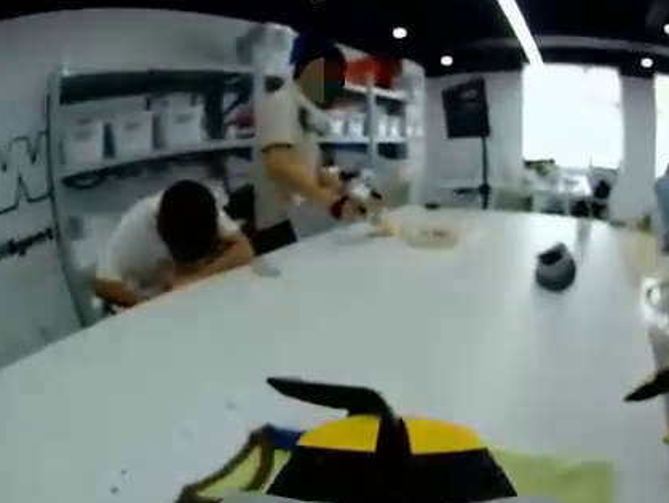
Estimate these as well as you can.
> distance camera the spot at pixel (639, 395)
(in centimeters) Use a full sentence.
The camera is separated from the spot at pixel (639, 395) by 25 centimeters.
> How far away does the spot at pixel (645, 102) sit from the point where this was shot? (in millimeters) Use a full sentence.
Relative to the camera, the spot at pixel (645, 102) sits at a depth of 3086 millimeters.
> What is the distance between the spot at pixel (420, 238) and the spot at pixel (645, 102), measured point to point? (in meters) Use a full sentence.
distance from the spot at pixel (420, 238) to the spot at pixel (645, 102) is roughly 5.13 meters
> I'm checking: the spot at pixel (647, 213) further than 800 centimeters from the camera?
no
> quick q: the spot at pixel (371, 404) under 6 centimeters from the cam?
no
